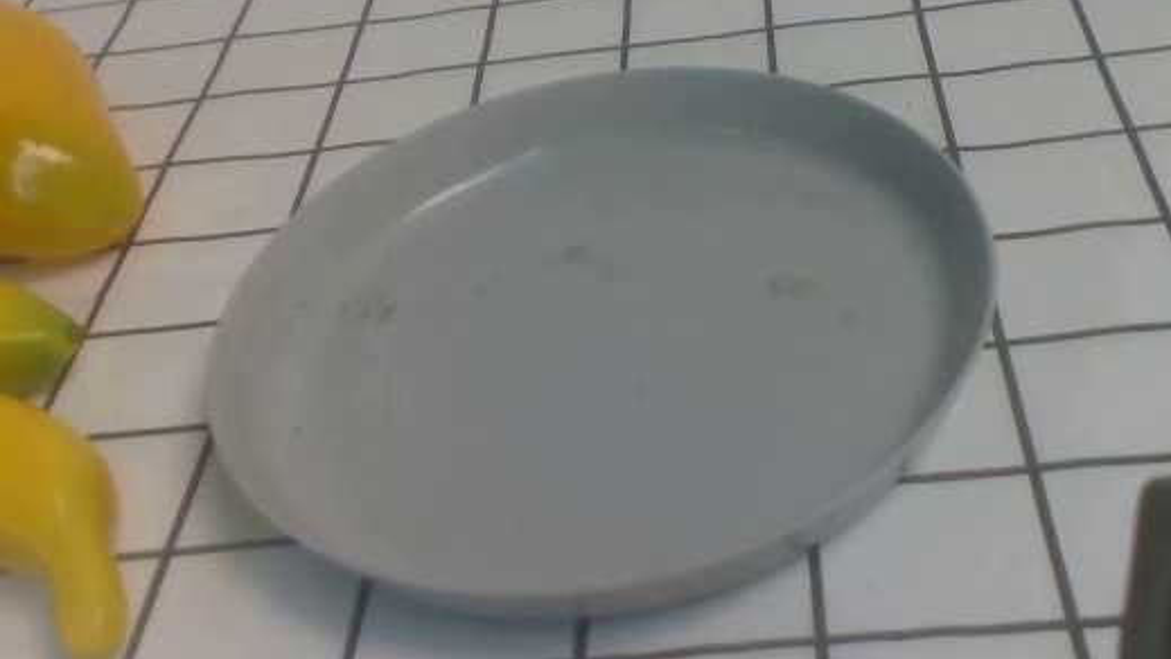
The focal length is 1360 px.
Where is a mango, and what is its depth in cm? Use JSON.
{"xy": [46, 143], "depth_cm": 40.9}
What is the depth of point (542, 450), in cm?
33.6
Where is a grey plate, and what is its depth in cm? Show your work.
Position in the image: (612, 326)
Endpoints: (205, 401), (996, 289)
Span in pixels = sqrt((996 - 205)^2 + (401 - 289)^2) = 799 px
True span: about 19.7 cm
Distance from the camera = focal length * true span / span in pixels = 1360 * 19.7 / 799 = 33.5 cm
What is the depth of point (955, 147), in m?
0.422
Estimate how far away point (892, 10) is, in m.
0.492
